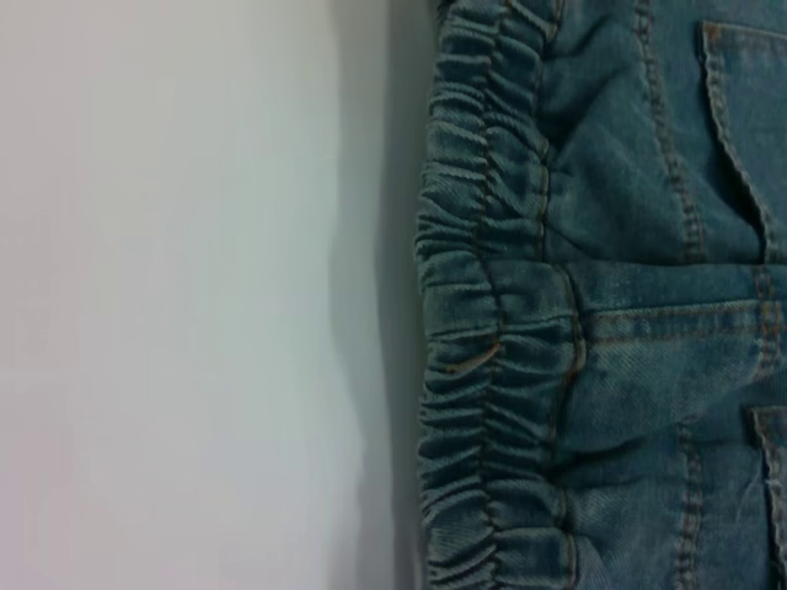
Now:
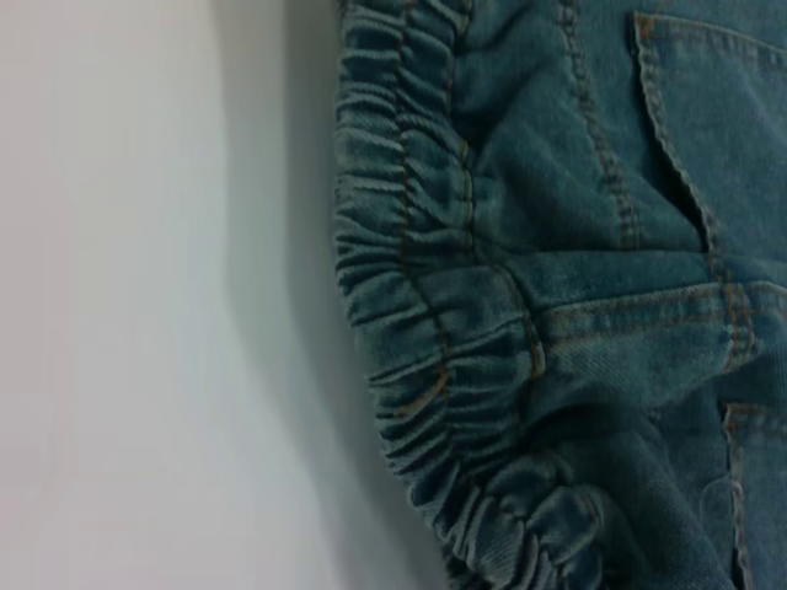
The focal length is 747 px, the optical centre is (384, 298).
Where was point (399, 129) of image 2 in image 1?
[485, 125]
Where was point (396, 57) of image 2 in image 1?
[487, 61]
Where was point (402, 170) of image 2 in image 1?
[485, 161]
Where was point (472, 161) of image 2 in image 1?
[552, 158]
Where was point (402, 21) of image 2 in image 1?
[495, 29]
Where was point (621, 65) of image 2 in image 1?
[689, 71]
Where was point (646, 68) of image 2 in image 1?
[712, 73]
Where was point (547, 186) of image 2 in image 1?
[619, 182]
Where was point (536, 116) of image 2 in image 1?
[610, 117]
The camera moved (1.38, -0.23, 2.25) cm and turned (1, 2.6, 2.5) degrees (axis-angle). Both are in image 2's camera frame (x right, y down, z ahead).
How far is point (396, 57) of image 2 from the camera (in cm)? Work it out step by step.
Same point in image 1: (487, 61)
Lens distortion: small
Corrected for the turn = (487, 61) rotated by (-1, -2.6, -2.5) degrees = (442, 73)
Disparity in x = 442 - 396 = 46 px
Pixels from centre = 442 - 384 = 58 px
Depth = (focal length × move right - pixels from centre × move ahead) / disparity = (747 × 1.38 - 58 × 2.25) / 46 = (1030.86 - 130.5) / 46 = 900.36 / 46 = 19.6 cm
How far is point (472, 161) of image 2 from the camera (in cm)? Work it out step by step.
Same point in image 1: (552, 158)
Lens distortion: small
Corrected for the turn = (552, 158) rotated by (-1, -2.6, -2.5) degrees = (510, 166)
Disparity in x = 510 - 472 = 38 px
Pixels from centre = 510 - 384 = 126 px
Depth = (focal length × move right - pixels from centre × move ahead) / disparity = (747 × 1.38 - 126 × 2.25) / 38 = (1030.86 - 283.5) / 38 = 747.36 / 38 = 19.7 cm
